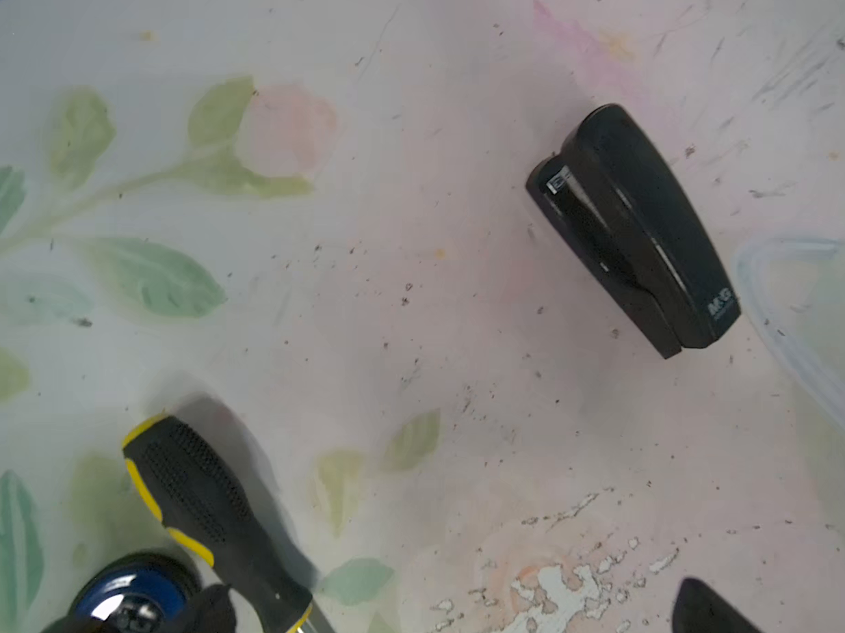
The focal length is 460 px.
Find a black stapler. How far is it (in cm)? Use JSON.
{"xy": [606, 191], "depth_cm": 17.9}
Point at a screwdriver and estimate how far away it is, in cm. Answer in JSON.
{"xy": [196, 498], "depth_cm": 15.2}
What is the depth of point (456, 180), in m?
0.211
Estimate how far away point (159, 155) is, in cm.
18.8
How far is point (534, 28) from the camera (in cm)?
23.3
